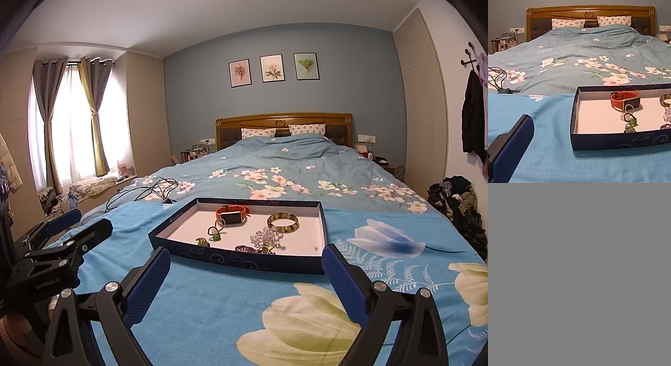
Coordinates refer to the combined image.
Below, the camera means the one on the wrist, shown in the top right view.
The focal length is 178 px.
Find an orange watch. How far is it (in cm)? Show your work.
Pixel: (624, 100)
Endpoints: (610, 102), (640, 99)
Size in pixels = sqrt((640 - 610)^2 + (102 - 99)^2) = 30 px
Physical size: about 6.4 cm
Depth = focal length * physical size / size in pixels = 178 * 6.4 / 30 = 38.0 cm
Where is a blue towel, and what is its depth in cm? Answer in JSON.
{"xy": [597, 179], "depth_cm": 19.2}
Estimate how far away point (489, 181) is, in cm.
5.1
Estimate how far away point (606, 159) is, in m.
0.230
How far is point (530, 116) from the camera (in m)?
0.321
